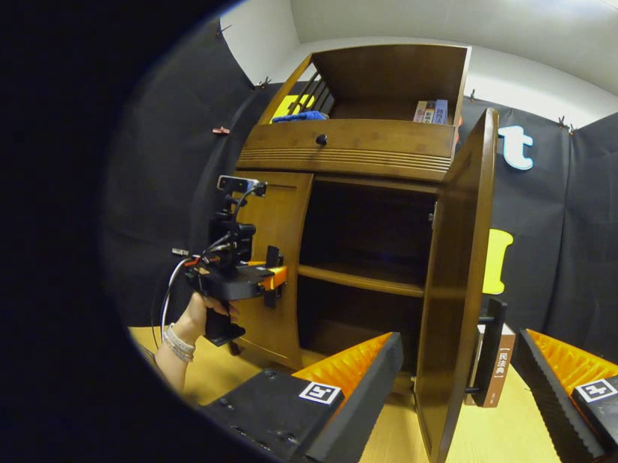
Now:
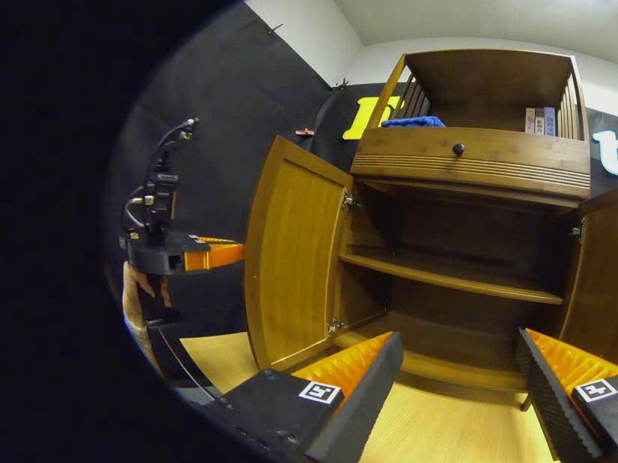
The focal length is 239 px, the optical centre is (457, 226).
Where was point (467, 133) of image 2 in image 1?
[337, 124]
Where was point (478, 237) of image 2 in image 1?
[362, 232]
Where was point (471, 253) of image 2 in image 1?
[356, 248]
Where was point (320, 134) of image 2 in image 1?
[235, 132]
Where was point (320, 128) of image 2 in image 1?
[235, 126]
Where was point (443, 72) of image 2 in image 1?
[345, 68]
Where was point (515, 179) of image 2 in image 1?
[372, 166]
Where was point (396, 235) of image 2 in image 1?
hidden
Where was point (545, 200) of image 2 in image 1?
[399, 185]
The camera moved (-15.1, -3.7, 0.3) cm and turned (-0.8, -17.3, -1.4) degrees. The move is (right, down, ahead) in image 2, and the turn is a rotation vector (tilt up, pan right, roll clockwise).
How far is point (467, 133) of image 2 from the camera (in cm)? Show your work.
Match in image 1: (337, 124)
Lens distortion: too large to triangulate
Depth ≈ 51.1 cm
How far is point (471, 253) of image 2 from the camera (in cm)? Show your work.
Match in image 1: (356, 248)
Lens distortion: too large to triangulate
Depth ≈ 80.5 cm
